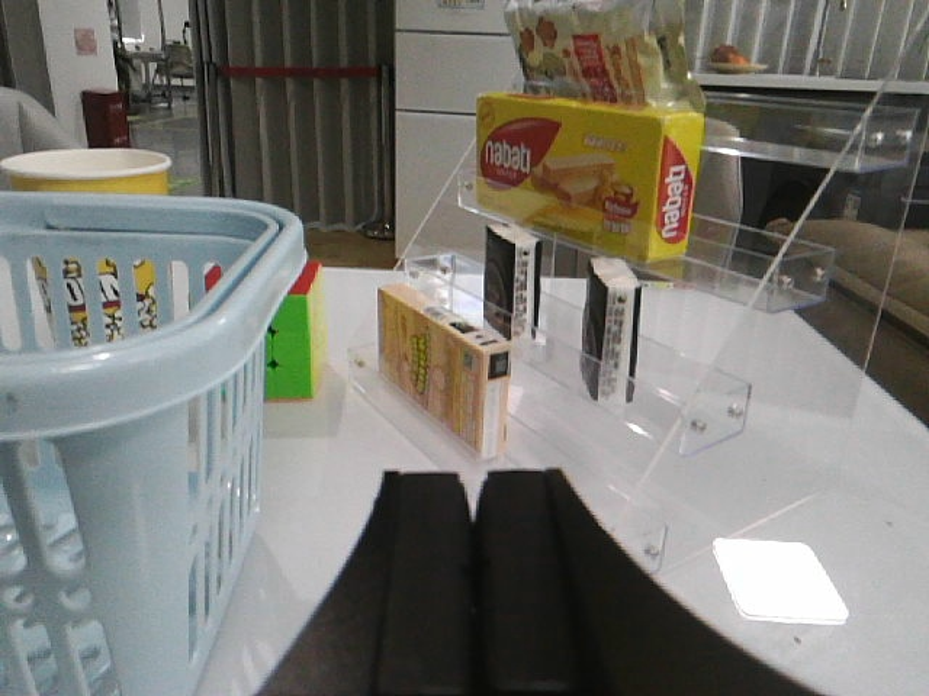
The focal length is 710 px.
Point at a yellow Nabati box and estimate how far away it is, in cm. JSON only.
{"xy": [601, 174], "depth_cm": 47.4}
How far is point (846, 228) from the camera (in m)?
0.396
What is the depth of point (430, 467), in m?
0.498
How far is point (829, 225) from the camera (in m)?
0.388
